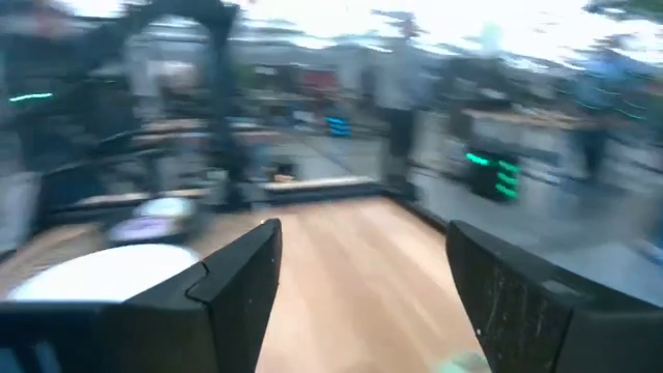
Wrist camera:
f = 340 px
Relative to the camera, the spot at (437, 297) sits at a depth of 43.4 cm.
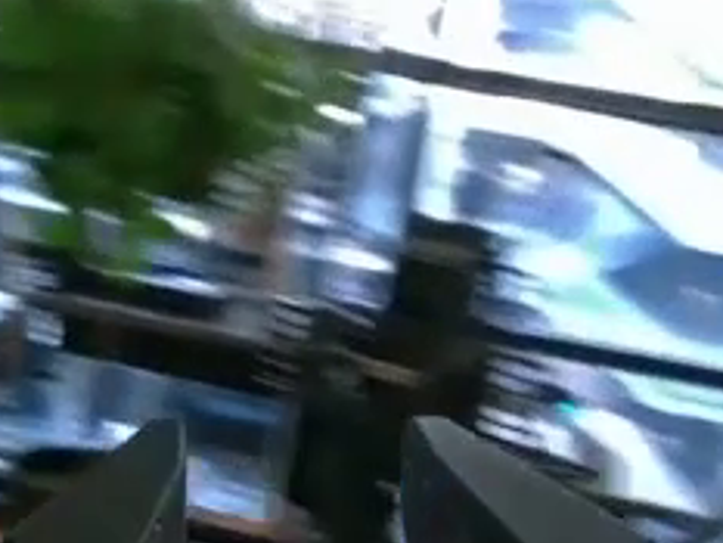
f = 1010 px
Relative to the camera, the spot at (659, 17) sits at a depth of 306.7 cm.
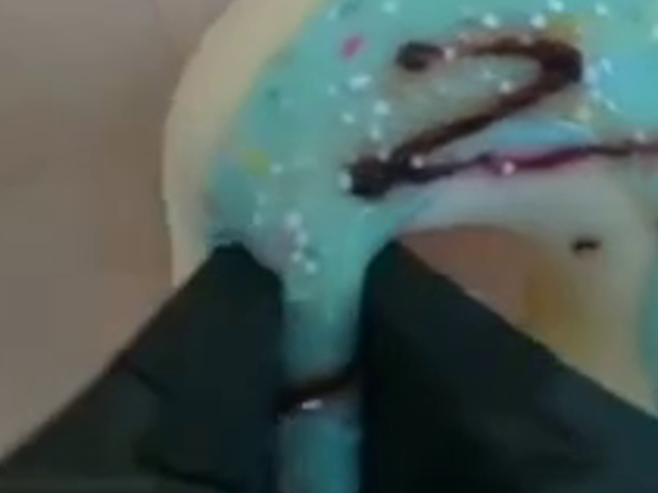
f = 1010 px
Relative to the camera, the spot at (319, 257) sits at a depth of 9.8 cm.
